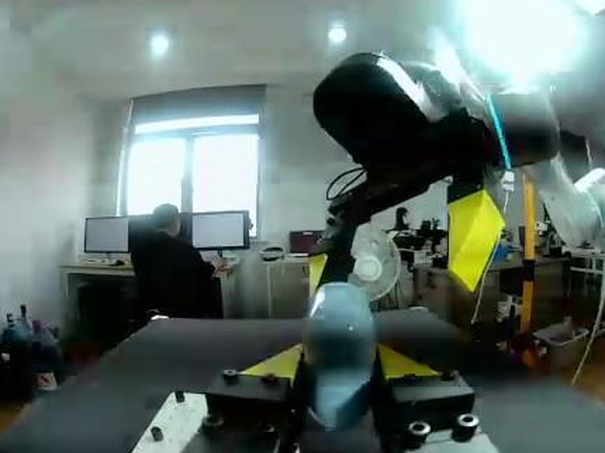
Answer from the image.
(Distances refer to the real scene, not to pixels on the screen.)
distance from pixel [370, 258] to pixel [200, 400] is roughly 0.93 m
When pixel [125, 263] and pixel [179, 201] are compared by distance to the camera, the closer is pixel [125, 263].
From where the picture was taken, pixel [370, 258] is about 1.13 m away.
